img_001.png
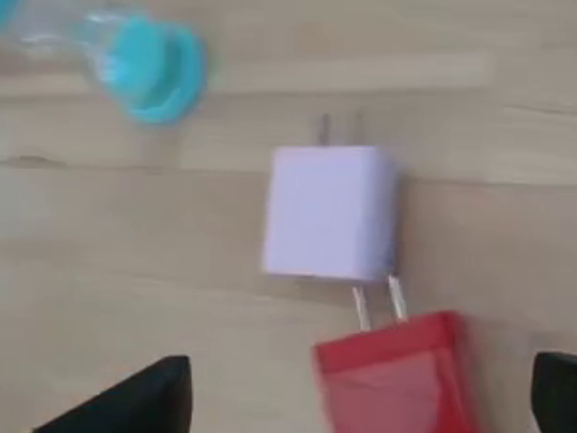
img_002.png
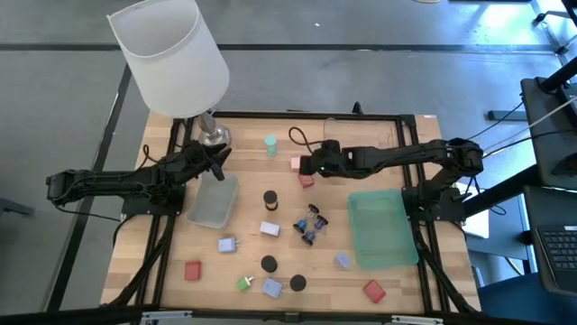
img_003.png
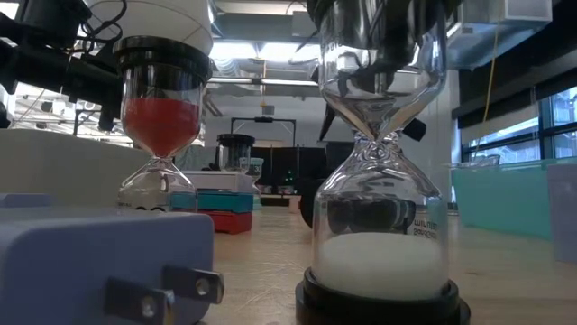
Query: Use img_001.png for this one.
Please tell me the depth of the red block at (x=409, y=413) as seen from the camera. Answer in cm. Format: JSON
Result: {"value_cm": 18.0}
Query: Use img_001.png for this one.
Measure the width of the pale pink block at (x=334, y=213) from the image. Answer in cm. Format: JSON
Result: {"value_cm": 4.3}
